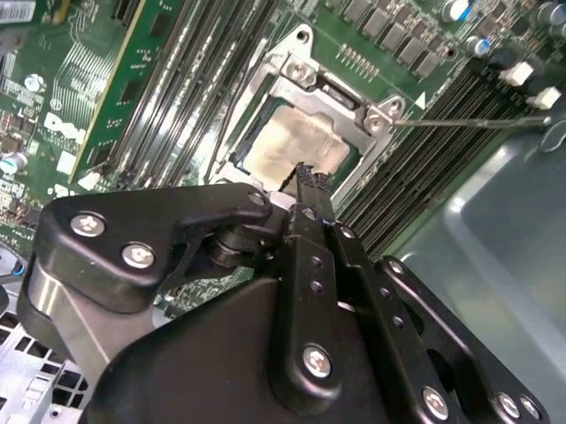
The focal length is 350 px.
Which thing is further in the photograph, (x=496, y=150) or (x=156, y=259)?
(x=496, y=150)

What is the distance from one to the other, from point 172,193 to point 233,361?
49 millimetres

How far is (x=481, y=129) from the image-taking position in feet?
0.587

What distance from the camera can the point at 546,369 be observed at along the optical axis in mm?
124

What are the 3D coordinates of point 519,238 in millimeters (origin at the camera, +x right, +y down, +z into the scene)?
(108, 13, 158)

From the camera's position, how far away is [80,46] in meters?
0.153

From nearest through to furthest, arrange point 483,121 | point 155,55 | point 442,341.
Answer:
point 442,341 < point 155,55 < point 483,121

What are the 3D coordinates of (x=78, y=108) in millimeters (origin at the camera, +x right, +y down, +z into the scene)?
(-97, -49, 167)

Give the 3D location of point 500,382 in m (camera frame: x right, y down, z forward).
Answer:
(0.054, 0.042, 0.085)

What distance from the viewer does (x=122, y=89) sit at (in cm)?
14.0

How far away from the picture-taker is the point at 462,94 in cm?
16.9

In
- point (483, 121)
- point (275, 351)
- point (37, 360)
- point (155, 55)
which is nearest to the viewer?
point (275, 351)

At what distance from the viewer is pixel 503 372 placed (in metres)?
0.090

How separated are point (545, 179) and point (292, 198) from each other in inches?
4.73

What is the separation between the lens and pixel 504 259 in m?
0.159

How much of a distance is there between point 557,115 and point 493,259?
0.076 m

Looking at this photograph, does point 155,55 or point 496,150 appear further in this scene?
point 496,150

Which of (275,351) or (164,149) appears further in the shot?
(164,149)

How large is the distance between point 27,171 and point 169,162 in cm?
7.6

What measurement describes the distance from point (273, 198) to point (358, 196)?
0.079 meters

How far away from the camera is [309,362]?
6.1cm

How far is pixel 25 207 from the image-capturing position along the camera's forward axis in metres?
0.193

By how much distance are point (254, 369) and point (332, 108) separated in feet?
0.433
